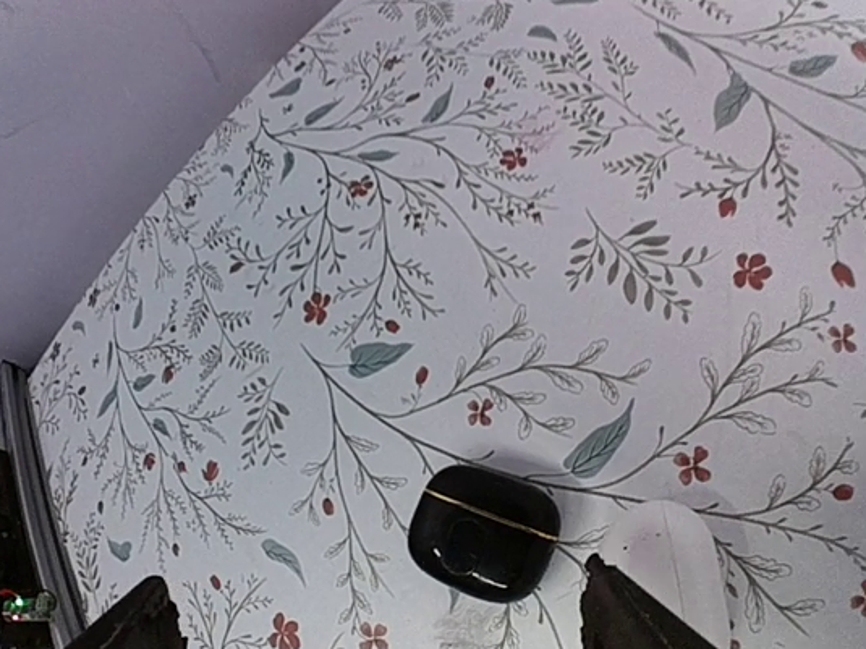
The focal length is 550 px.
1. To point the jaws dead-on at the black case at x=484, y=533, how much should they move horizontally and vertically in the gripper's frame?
right by 0.037 m, down by 0.051 m
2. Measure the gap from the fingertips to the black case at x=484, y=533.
approx. 0.091 m
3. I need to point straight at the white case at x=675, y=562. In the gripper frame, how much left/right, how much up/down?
right by 0.093 m, down by 0.040 m
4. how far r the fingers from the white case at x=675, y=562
approx. 0.107 m
